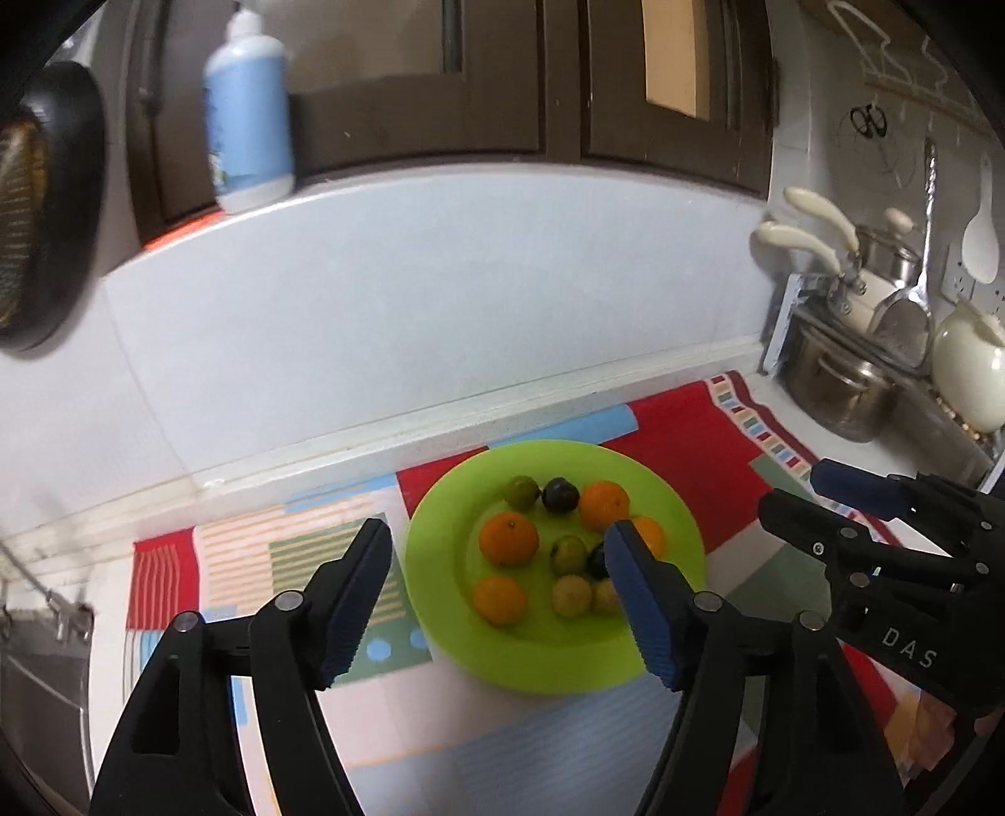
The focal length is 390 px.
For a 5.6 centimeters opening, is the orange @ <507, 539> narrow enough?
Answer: yep
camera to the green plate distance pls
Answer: Around 20.4 centimeters.
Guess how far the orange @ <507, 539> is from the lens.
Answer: Roughly 24.7 centimeters from the viewpoint.
